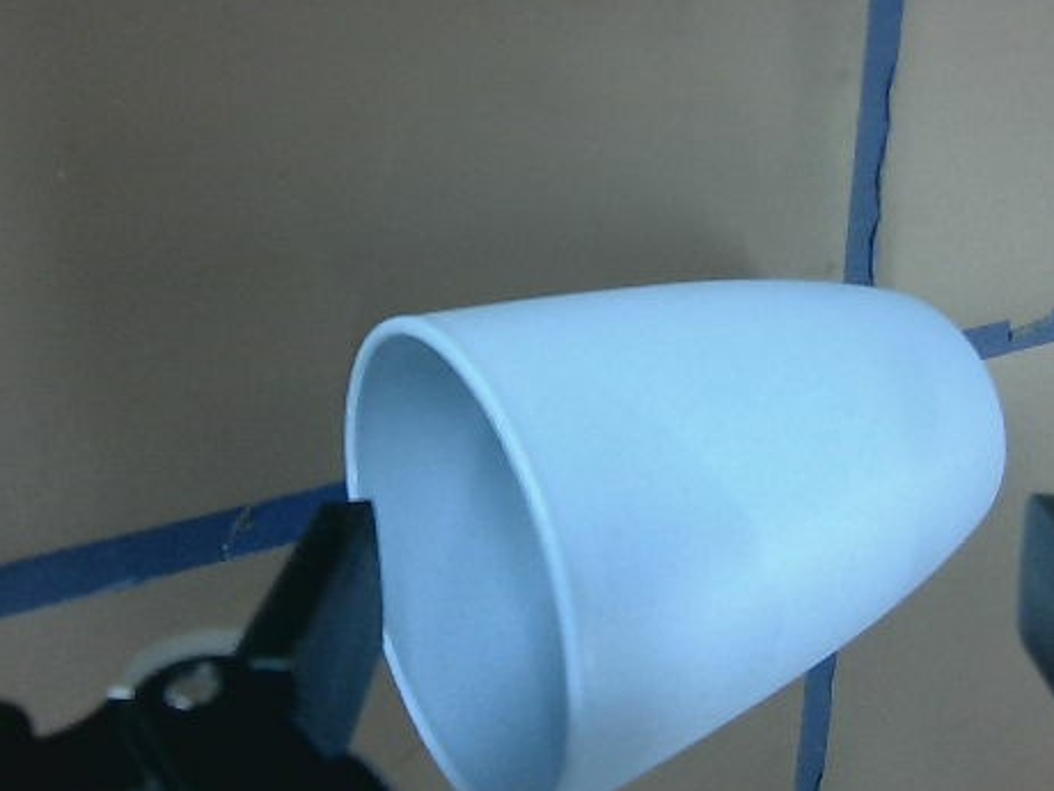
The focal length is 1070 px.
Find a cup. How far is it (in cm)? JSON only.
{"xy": [651, 496], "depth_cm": 14.2}
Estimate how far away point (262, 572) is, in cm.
19.7
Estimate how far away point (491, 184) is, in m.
0.20
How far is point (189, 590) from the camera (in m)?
0.19
